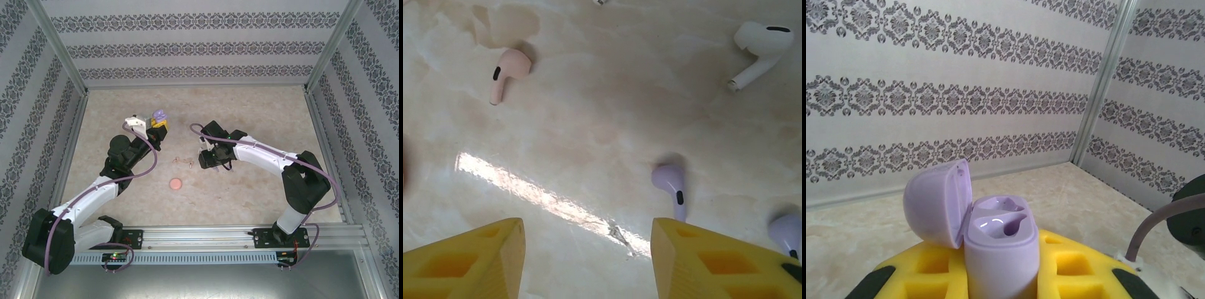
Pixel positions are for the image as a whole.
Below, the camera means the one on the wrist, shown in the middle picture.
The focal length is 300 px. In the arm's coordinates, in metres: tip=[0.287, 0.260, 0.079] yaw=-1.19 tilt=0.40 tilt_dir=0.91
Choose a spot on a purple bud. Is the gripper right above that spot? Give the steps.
Purple bud: pixel (671, 188)
Going straight down, the gripper lands at: (613, 170)
Offset right in the image: about 0.031 m
Offset up in the image: about -0.007 m
Image right, in the arm's axes = (cos(yaw), sin(yaw)) = (cos(-1.19), sin(-1.19)) = (0.372, -0.928)
Image up, in the arm's axes = (-sin(yaw), cos(yaw)) = (0.928, 0.372)
Move = offset right * image right + offset up * image up = 0.031 * (0.372, -0.928) + (-0.007) * (0.928, 0.372) = (0.005, -0.031) m
New position = tip + move = (0.287, 0.260) + (0.005, -0.031) = (0.292, 0.229) m
Length of the move = sqrt(0.005^2 + (-0.031)^2) = 0.031 m
Lined up (within 0.02 m)? 0.031 >= 0.02, so no
